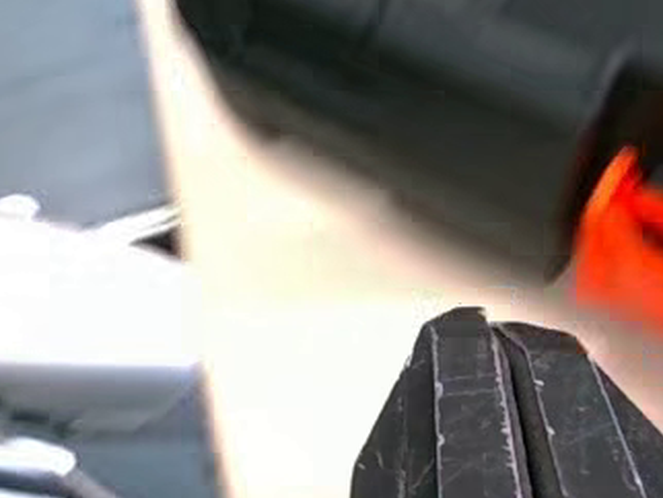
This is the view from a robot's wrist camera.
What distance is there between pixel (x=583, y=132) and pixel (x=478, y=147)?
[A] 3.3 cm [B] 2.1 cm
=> [B]
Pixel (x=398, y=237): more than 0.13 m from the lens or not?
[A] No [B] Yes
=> [B]
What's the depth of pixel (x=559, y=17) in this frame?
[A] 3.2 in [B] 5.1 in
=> [B]
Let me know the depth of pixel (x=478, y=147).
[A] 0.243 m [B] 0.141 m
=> [B]
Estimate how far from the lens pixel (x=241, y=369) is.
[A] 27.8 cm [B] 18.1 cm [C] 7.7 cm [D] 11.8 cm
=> [B]
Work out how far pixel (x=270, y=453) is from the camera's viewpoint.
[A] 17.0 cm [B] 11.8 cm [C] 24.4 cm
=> [A]
